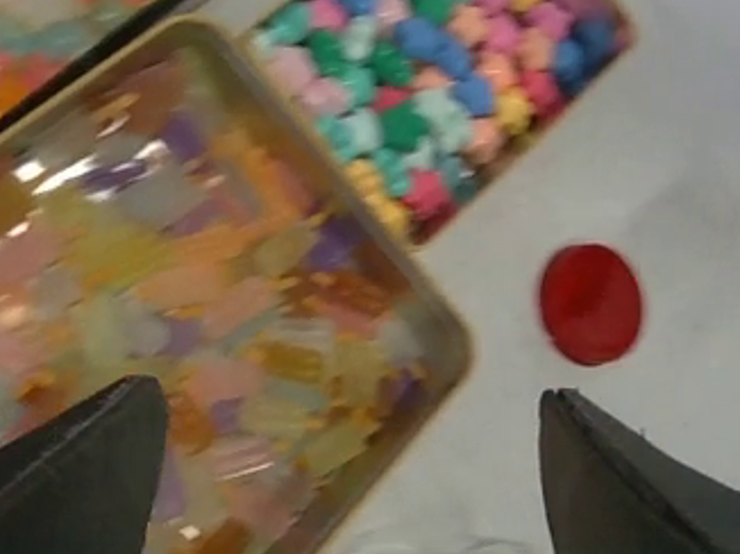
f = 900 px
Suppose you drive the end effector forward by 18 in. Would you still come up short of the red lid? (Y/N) N
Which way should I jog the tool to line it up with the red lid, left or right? I'd say right.
